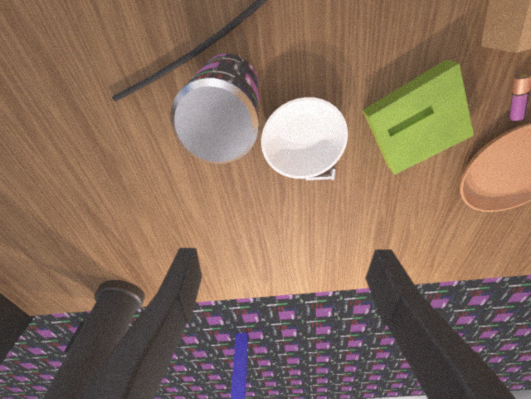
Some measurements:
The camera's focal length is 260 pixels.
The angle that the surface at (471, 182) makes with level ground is 0 degrees.
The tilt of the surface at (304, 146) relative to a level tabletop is 0 degrees.
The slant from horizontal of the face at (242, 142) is 0 degrees.
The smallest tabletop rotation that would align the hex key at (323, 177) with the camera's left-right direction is 3 degrees.
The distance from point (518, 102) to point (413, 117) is 11.7cm.
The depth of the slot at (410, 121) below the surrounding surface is 0.7cm.
